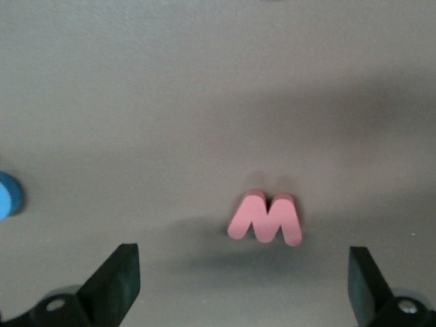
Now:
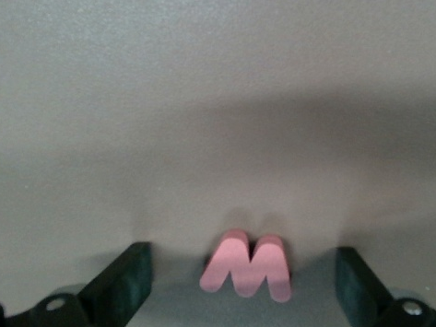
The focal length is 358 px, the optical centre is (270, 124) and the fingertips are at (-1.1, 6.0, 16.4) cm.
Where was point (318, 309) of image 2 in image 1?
[325, 252]
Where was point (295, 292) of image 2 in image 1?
[305, 238]
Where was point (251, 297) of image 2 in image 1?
[269, 243]
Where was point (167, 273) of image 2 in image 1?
[201, 224]
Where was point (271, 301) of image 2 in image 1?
[285, 245]
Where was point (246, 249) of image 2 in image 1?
[264, 204]
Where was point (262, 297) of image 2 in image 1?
[278, 241]
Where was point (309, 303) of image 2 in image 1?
[317, 248]
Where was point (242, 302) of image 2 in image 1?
[262, 248]
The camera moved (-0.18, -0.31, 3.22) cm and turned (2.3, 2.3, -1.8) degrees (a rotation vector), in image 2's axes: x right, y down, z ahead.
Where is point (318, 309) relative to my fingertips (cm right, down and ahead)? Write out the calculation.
Match in image 1: (325, 252)
Lens distortion: small
Corrected for the turn = (325, 252) rotated by (-2.3, -2.3, 1.8) degrees = (307, 269)
Disparity in y = 269 - 309 = -40 px
Pixels from centre = 269 - 124 = 145 px
Depth = (focal length × move down - pixels from centre × move ahead) / disparity = (358 × (-0.31) - 145 × 3.22) / (-40) = (-110.98 - 466.9) / (-40) = -577.88 / (-40) = 14.4 cm
Right of the camera = (x - centre x) × depth / focal length = (318 - 270) × 14.4 / 358 = 1.9 cm
Down from the camera = (y - centre y) × depth / focal length = (309 - 124) × 14.4 / 358 = 7.4 cm
Offset = (right, down, depth) - fingertips = (1.9, 7.4, 14.4) - (-1.1, 6.0, 16.4) = (3.0, 1.4, -2.0) cm
Would the fingertips close on that exact spot? maybe
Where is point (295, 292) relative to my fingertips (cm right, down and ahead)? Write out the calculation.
Match in image 1: (305, 238)
Lens distortion: small
Corrected for the turn = (305, 238) rotated by (-2.3, -2.3, 1.8) degrees = (287, 255)
Disparity in y = 255 - 292 = -37 px
Pixels from centre = 255 - 124 = 131 px
Depth = (focal length × move down - pixels from centre × move ahead) / disparity = (358 × (-0.31) - 131 × 3.22) / (-37) = (-110.98 - 421.82) / (-37) = -532.8 / (-37) = 14.4 cm
Right of the camera = (x - centre x) × depth / focal length = (295 - 270) × 14.4 / 358 = 1.0 cm
Down from the camera = (y - centre y) × depth / focal length = (292 - 124) × 14.4 / 358 = 6.8 cm
Offset = (right, down, depth) - fingertips = (1.0, 6.8, 14.4) - (-1.1, 6.0, 16.4) = (2.1, 0.8, -2.0) cm
Would the fingertips close on that exact spot? maybe
